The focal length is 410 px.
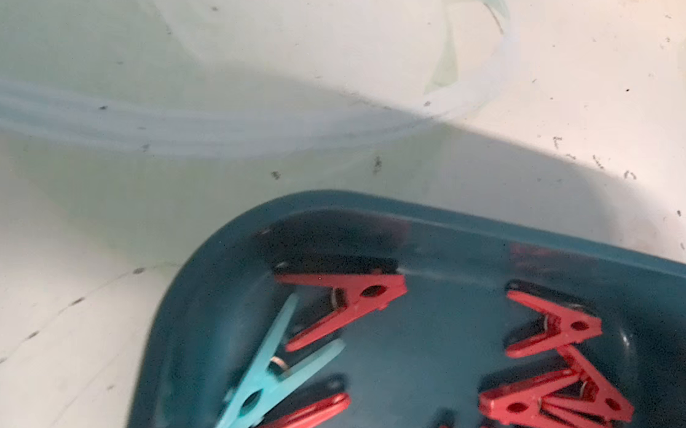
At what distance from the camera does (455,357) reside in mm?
195

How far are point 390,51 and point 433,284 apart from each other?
11.0 cm

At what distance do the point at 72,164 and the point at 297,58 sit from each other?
9.7 cm

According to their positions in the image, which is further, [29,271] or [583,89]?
[583,89]

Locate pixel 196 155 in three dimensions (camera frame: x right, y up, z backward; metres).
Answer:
(-0.059, 0.023, -0.185)

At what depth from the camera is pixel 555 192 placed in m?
0.215

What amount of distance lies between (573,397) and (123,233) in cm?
22.2

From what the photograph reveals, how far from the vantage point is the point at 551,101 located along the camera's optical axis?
0.219m

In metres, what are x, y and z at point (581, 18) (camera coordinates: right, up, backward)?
(0.142, 0.109, -0.227)

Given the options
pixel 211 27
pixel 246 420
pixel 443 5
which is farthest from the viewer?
pixel 443 5

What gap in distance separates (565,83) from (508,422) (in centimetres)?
17.6

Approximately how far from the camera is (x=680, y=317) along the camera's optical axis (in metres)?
0.172

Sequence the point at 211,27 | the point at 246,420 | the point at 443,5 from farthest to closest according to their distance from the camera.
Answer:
the point at 443,5 > the point at 211,27 > the point at 246,420

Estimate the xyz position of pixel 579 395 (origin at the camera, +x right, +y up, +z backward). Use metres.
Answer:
(0.125, -0.090, -0.201)

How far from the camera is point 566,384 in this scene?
201 mm

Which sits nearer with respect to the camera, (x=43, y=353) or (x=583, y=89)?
(x=43, y=353)

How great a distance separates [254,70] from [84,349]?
0.402 ft

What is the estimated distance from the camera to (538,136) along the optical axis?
216 millimetres

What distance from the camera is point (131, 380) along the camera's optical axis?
17.6cm

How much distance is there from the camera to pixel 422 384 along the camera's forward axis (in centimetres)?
19.1

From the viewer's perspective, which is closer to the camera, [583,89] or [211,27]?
[211,27]

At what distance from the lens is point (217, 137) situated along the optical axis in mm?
187

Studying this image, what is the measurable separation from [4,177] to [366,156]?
0.446 ft
